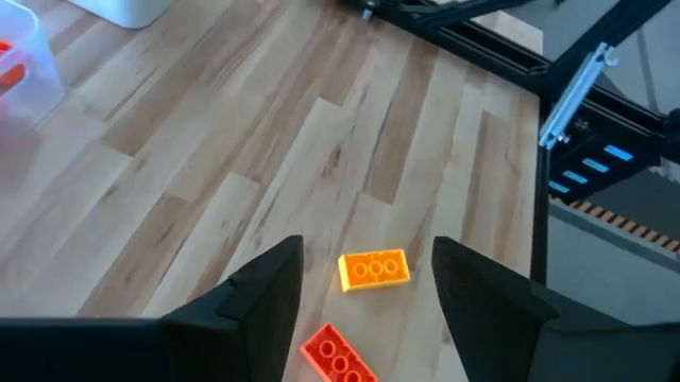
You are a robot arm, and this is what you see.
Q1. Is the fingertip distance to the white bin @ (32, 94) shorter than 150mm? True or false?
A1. false

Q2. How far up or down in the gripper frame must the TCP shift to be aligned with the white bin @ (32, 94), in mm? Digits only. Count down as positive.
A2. -35

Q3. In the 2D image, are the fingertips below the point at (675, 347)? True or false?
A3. false

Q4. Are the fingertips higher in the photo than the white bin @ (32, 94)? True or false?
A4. false

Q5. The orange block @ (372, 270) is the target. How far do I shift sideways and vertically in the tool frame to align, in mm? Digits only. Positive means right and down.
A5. 18, 125

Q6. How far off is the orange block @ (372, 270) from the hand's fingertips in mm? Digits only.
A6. 227

